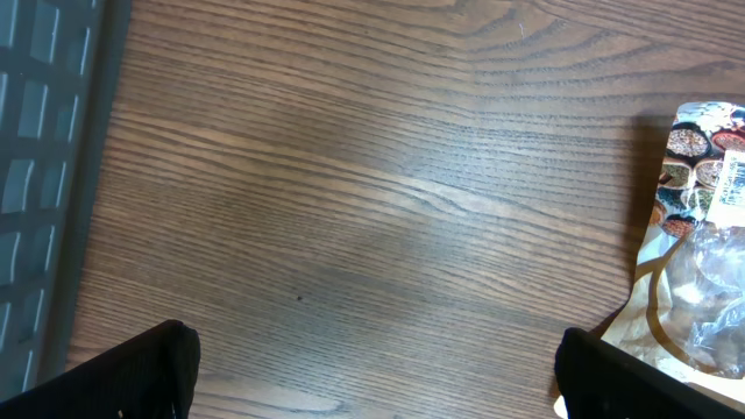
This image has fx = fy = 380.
Query: Determine the axial distance between the fingertips and the white barcode label near (725,214). Measure in m.
Result: Approx. 0.111 meters.
Query: does the gripper need to shift left to line up with the white barcode label near (725,214)
Reply YES or NO.
Result: NO.
